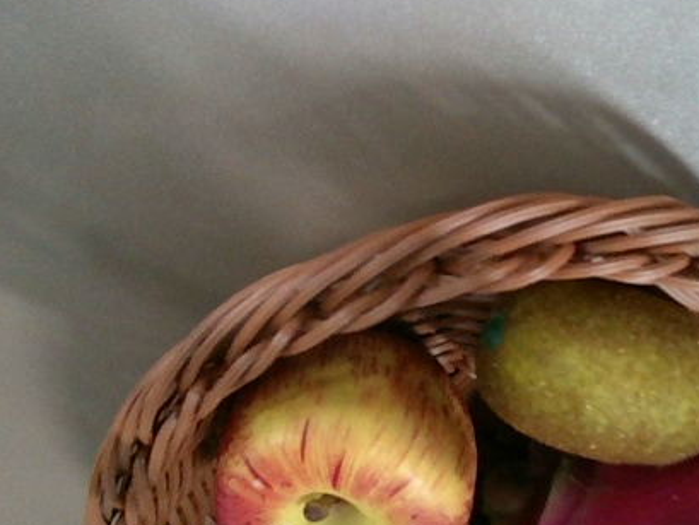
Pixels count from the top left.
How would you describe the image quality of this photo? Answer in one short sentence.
The photo is somewhat grainy and soft.
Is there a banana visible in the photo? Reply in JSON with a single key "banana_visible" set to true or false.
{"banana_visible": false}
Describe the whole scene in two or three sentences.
A brown woven basket sits on a plain grey surface, with only part of it in view. Inside are a red and yellow apple, a fuzzy greenish-brown fruit and part of a smooth, dark pinkish-red item. The basket casts a shadow on the surface behind it.
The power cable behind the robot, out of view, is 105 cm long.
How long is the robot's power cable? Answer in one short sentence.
The power cable is 105 cm long.
From this vantage point, how far off is the apple at 344,496 in centimetres? Leave out the unit.
15.6
